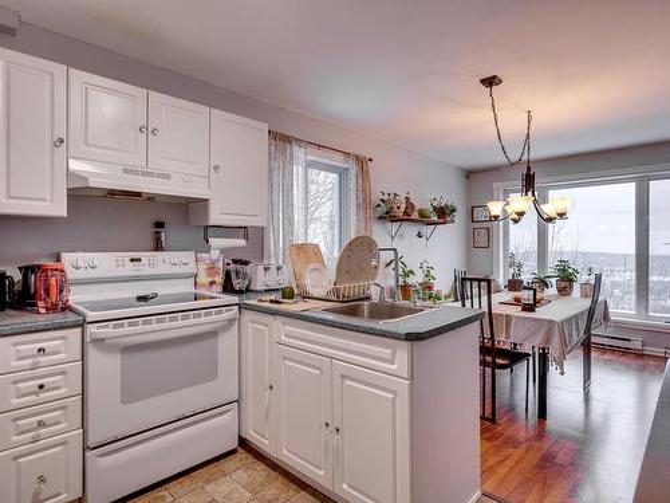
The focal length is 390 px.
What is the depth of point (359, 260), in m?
2.451
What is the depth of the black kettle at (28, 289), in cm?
185.8
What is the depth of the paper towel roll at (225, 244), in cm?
265.2
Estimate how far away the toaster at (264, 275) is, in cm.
271.5
